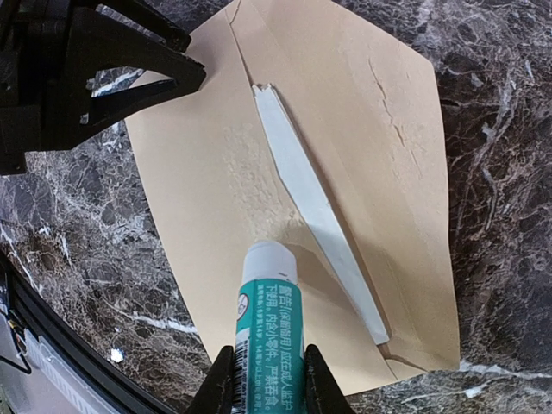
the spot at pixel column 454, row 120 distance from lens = 10.5 centimeters
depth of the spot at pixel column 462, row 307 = 10.6 centimeters
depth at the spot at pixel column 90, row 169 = 19.7 centimeters
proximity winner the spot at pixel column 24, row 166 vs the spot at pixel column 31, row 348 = The spot at pixel column 24, row 166
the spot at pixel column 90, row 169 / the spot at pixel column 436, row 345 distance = 24.6 centimeters
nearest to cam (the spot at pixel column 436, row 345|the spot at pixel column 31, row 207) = The spot at pixel column 436, row 345
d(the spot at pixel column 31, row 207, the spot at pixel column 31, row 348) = 20.1 centimeters
